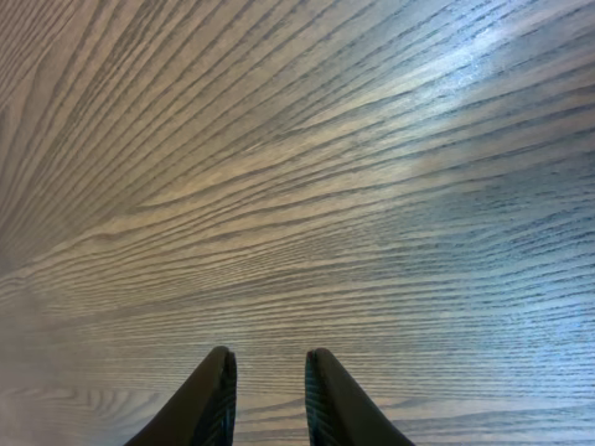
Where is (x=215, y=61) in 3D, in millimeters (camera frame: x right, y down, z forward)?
(-43, -83, 203)

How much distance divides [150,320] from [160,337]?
0.057 ft

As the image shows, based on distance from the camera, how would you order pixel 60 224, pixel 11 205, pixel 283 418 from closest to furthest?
pixel 283 418 < pixel 60 224 < pixel 11 205

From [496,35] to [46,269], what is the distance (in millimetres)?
413

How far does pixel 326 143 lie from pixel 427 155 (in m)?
0.05

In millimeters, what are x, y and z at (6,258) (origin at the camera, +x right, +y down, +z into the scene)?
(-320, 39, 418)

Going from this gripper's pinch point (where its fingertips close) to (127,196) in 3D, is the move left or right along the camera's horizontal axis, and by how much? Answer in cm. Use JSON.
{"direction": "left", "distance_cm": 11.4}

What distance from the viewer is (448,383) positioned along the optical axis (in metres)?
0.21

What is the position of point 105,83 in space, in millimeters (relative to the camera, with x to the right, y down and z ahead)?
(-122, -88, 246)

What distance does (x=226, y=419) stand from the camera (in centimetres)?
8.6

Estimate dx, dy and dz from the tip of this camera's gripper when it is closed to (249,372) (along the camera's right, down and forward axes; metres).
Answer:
(-0.028, 0.074, 0.196)

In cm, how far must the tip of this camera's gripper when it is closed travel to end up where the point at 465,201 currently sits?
12.0

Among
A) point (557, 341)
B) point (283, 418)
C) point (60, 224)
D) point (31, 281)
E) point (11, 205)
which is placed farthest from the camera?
point (31, 281)

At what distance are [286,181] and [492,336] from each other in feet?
0.40

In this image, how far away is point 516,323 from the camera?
18.6 cm

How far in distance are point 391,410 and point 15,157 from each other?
354 millimetres

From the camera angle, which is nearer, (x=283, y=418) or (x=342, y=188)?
(x=342, y=188)

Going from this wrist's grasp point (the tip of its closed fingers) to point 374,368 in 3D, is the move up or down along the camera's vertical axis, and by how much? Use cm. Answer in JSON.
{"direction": "down", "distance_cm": 4.9}

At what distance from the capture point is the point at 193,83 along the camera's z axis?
21.5 centimetres

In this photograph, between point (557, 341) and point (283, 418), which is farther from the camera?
point (283, 418)

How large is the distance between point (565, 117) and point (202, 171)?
0.18m

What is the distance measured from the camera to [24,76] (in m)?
0.28

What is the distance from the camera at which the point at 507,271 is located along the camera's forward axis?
0.18 m

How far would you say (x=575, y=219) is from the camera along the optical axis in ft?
0.52

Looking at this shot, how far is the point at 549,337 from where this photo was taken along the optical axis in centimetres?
18.1

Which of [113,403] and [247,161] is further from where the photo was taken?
[113,403]

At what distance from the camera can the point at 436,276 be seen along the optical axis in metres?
0.19
